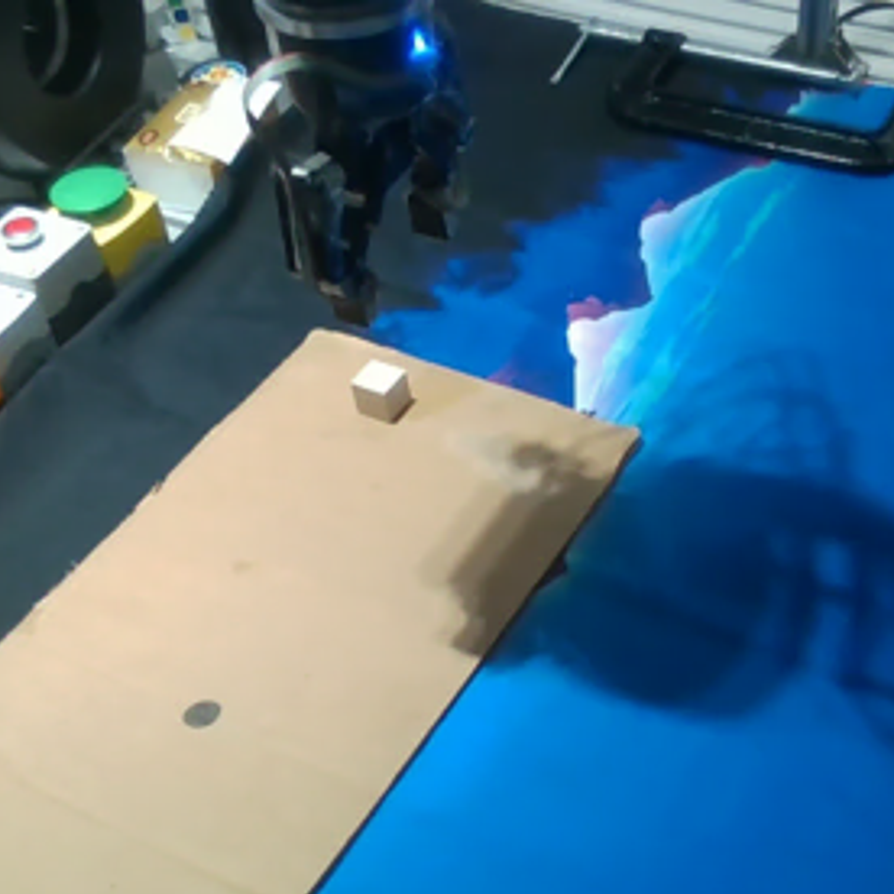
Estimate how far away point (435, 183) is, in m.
0.84
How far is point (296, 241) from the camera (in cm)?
76.4
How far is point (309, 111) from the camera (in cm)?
73.9
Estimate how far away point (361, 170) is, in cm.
76.2
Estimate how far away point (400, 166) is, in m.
0.80
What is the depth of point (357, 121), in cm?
73.3
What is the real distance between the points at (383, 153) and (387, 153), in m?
0.003
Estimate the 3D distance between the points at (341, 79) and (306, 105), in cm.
3.0
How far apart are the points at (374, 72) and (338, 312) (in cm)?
13.8
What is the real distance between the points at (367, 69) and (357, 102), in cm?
1.7
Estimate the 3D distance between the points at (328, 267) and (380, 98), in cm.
8.8
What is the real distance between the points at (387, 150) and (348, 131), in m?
0.03
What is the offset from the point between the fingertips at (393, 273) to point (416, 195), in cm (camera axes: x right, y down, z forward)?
1.2, -4.7, 1.0
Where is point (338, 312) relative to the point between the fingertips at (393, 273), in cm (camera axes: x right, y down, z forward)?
-2.5, 2.9, -3.9
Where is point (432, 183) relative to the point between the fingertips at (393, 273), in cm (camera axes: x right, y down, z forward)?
2.2, -5.1, -0.3
